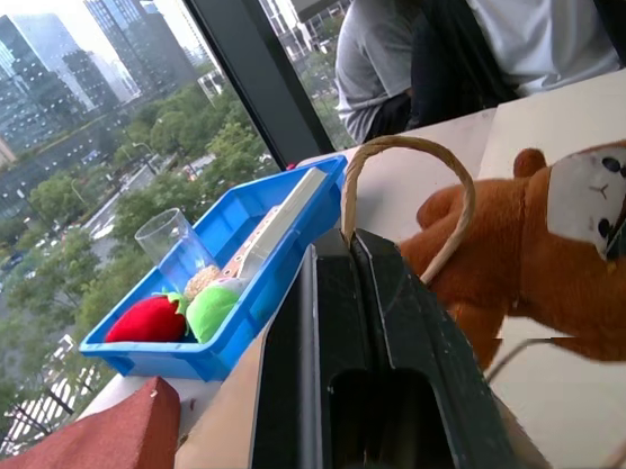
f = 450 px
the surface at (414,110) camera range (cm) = 95
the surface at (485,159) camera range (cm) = 55
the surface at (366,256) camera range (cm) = 8
